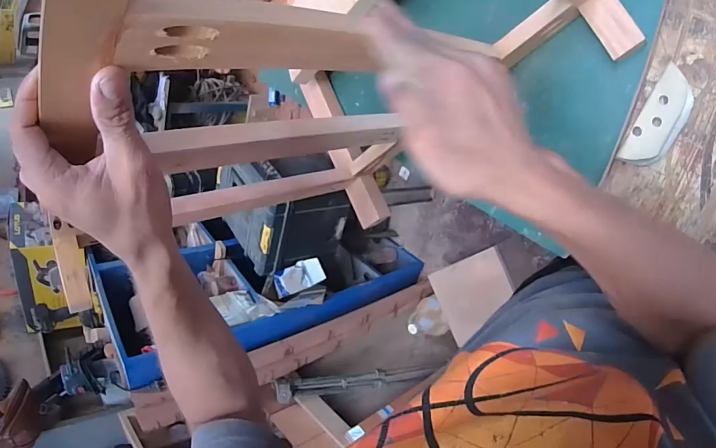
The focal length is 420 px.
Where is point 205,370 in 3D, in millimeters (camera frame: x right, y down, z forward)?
(-127, 123, 317)

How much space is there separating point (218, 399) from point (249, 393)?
0.03 metres

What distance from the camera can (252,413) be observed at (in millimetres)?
362

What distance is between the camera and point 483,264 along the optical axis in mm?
1276

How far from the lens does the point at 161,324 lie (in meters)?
0.28

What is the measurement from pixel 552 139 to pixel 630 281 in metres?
0.21

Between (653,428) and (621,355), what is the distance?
5.46 inches

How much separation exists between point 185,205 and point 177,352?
202 millimetres

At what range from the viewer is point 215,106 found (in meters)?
2.30

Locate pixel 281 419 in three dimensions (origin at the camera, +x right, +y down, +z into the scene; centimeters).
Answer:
(-25.1, 62.1, 120.5)

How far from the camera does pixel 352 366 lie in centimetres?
142.7

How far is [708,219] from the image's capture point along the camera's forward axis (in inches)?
12.91

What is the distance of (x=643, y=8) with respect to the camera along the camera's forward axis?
0.993 feet

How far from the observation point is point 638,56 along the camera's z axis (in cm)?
31.6

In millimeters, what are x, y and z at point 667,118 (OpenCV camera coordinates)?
(316, -101, 332)

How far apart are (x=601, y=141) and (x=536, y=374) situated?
9.34 inches

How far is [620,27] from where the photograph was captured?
305mm
